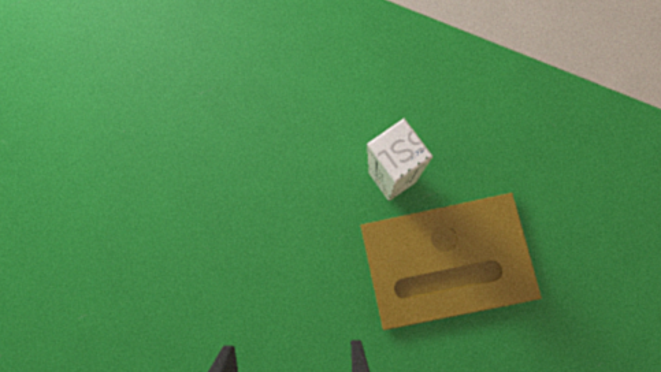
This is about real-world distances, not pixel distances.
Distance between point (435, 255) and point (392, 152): 10 centimeters
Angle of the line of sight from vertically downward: 10°
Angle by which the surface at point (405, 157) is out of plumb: 90°
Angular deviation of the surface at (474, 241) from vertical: 90°
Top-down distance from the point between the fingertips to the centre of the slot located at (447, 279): 8 centimeters
